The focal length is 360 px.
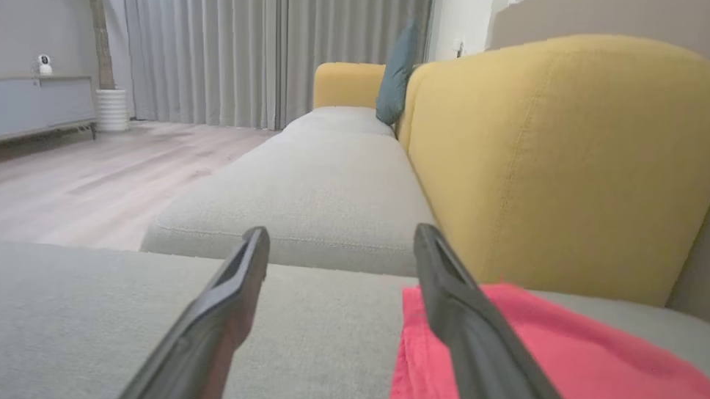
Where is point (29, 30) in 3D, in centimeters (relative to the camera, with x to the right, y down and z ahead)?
(-233.1, -121.8, 242.1)

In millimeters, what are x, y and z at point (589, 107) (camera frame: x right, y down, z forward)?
(295, -116, 468)

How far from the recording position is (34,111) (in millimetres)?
2169

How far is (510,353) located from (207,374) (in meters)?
0.058

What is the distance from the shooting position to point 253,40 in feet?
11.528

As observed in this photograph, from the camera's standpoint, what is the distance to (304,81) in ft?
11.891

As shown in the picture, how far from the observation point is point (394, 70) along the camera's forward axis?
180.5cm

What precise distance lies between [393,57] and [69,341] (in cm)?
188.6

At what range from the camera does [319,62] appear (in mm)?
3572

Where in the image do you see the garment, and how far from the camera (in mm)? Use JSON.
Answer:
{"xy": [570, 378], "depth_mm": 205}

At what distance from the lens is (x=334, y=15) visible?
3446mm

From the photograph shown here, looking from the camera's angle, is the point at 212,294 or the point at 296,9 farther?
the point at 296,9

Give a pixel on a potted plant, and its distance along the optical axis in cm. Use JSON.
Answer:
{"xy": [101, 4], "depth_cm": 281.4}

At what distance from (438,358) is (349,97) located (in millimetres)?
2728

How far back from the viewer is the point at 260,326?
320 mm

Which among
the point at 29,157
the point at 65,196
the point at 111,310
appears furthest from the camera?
the point at 29,157

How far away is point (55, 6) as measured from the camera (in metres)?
2.621

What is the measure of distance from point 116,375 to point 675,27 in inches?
35.99

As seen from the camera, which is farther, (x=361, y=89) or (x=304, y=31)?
(x=304, y=31)
